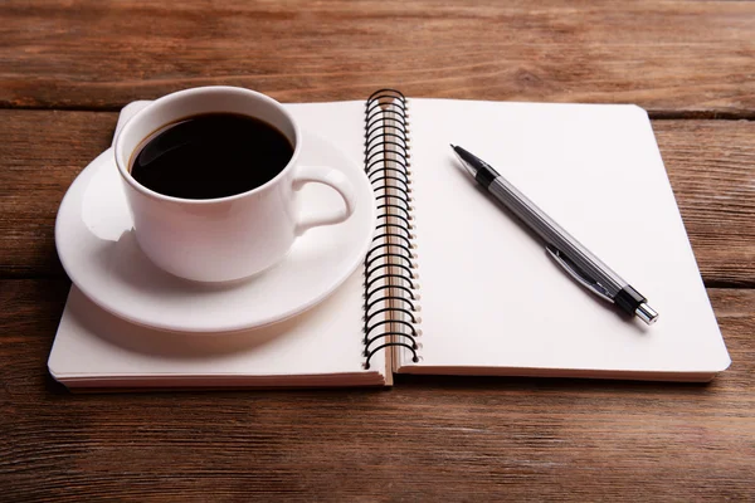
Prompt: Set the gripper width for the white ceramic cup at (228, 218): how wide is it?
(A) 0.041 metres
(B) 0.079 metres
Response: (B) 0.079 metres

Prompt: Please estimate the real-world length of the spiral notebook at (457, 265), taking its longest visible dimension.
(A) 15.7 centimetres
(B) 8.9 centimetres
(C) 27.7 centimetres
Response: (C) 27.7 centimetres

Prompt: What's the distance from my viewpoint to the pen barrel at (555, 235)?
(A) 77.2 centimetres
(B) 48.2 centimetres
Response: (B) 48.2 centimetres

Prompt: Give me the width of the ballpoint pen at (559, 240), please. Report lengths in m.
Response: 0.012 metres

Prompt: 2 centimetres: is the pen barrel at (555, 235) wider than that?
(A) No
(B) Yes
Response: (A) No

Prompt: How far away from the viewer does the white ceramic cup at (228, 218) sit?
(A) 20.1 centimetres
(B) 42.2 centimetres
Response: (B) 42.2 centimetres

